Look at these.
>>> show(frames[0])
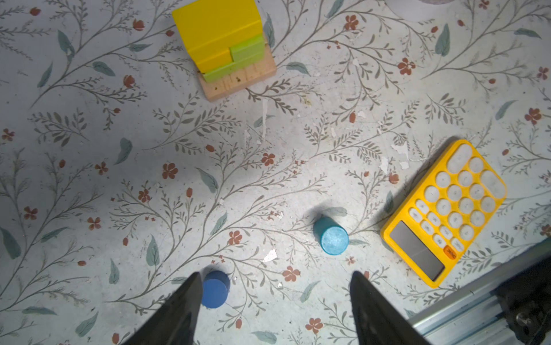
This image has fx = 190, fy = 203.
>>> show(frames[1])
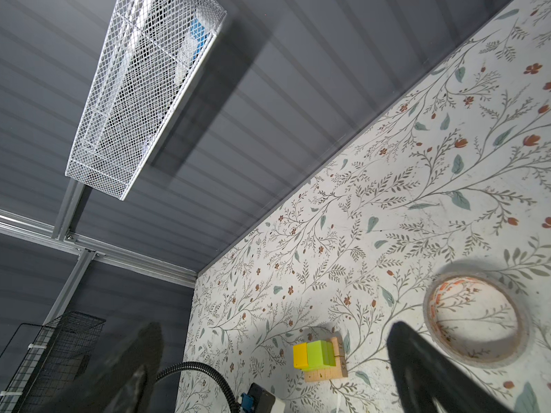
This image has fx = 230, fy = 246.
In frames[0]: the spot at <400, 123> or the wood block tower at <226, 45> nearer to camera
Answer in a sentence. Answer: The wood block tower at <226, 45> sits closer.
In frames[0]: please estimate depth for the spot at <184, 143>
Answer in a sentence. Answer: That's 20.5 centimeters.
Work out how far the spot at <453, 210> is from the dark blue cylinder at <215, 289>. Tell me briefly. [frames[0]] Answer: About 26.7 centimeters apart.
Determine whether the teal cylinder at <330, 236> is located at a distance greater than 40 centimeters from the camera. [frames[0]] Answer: No
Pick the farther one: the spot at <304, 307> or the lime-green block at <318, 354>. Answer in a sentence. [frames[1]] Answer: The spot at <304, 307> lies farther out.
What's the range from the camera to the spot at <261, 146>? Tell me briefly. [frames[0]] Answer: 21.0 centimeters from the camera.
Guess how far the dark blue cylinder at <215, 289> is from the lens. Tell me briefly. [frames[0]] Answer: Estimated at 19.9 centimeters.
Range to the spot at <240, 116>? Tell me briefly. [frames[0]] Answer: Close to 20.7 centimeters.
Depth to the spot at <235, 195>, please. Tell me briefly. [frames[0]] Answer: 21.1 centimeters, roughly.
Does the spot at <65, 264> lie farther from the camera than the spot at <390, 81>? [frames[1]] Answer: Yes
